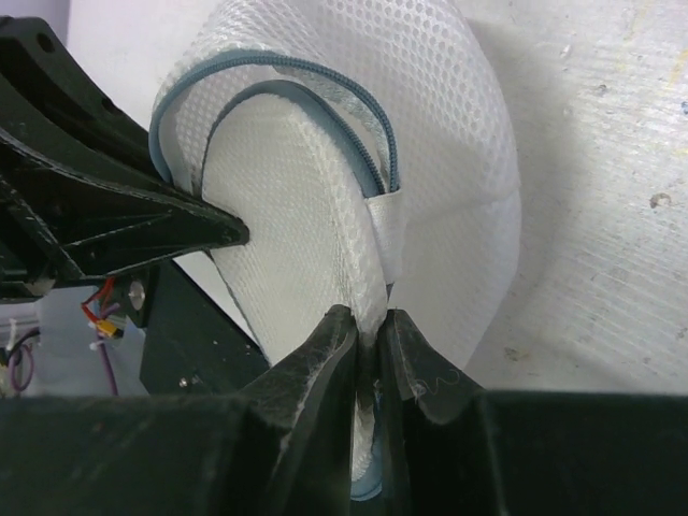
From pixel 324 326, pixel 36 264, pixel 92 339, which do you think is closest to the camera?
pixel 324 326

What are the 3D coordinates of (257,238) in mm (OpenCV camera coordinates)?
(-38, -9, 209)

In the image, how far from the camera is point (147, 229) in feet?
0.736

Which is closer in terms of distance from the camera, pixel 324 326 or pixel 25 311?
pixel 324 326

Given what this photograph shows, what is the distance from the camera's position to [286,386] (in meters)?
0.082

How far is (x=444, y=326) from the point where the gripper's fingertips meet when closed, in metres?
0.046

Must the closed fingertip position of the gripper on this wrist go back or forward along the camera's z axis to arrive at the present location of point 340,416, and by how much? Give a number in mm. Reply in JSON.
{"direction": "back", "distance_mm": 52}

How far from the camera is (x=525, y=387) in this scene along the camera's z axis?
0.623 feet

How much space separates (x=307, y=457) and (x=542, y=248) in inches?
6.09

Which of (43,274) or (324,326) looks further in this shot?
(43,274)

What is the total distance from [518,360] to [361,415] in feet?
0.306

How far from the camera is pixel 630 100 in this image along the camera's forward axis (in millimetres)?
157

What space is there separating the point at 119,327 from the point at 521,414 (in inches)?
21.03

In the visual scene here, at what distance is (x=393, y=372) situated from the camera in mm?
91

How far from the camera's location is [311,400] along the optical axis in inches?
2.90

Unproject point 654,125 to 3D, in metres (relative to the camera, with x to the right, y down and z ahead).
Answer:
(0.107, -0.046, 0.152)

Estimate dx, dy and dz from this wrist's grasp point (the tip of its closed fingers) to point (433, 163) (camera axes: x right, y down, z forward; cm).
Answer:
(2.3, -5.0, 1.0)

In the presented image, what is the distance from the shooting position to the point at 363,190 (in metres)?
0.130

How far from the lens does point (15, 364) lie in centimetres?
77.0

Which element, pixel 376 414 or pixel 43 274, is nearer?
pixel 376 414

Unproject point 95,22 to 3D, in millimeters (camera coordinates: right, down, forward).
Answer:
(-283, -270, 548)

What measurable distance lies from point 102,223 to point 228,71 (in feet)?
0.336

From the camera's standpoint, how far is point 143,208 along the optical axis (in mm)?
215

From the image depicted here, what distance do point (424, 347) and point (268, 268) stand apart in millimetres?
117

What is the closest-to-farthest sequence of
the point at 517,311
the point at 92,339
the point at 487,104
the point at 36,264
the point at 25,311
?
the point at 487,104
the point at 517,311
the point at 36,264
the point at 92,339
the point at 25,311

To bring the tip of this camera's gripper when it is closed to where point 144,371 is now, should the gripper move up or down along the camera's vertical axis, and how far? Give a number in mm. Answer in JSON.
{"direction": "down", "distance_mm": 92}

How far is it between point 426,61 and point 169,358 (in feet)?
1.187
